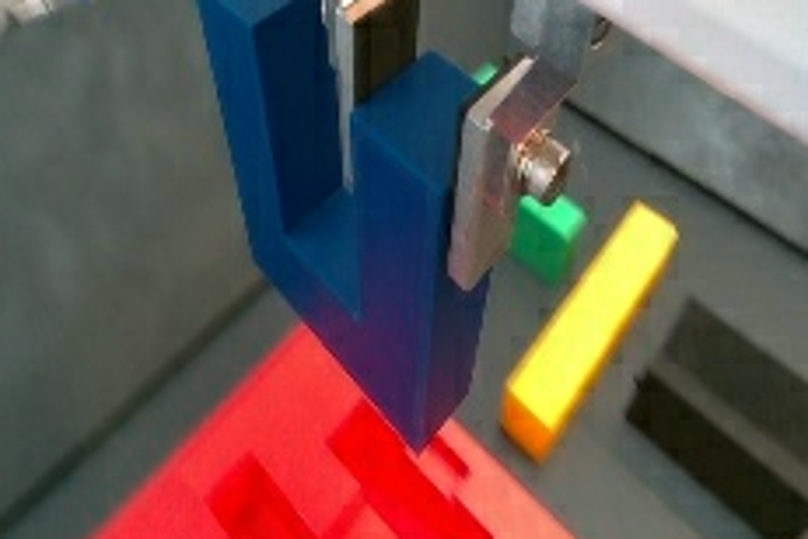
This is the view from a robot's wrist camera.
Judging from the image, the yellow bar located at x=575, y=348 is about 202 mm long.
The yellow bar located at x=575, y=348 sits 396 mm from the camera.
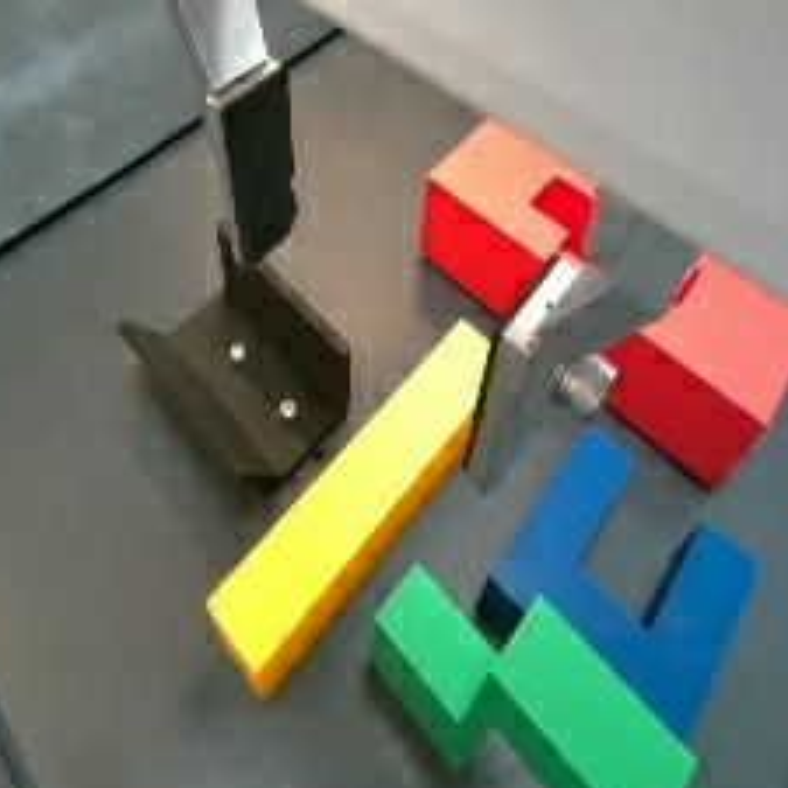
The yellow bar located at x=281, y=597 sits 261 mm from the camera.
